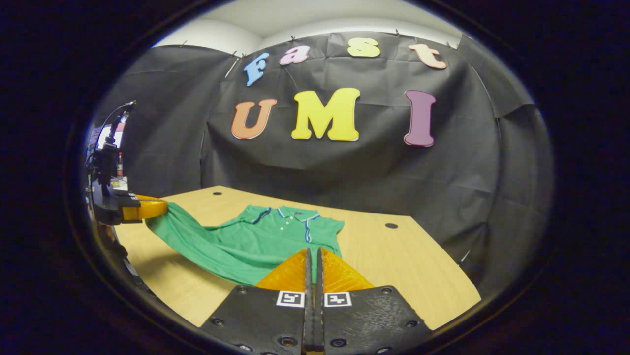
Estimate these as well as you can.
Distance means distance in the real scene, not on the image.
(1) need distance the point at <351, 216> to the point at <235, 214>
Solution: 49 centimeters
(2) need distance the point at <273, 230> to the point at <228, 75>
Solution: 134 centimeters
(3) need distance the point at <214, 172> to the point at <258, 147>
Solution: 43 centimeters
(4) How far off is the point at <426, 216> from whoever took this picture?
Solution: The camera is 61 centimeters from the point at <426, 216>.
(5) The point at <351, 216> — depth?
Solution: It's roughly 66 centimeters from the lens.
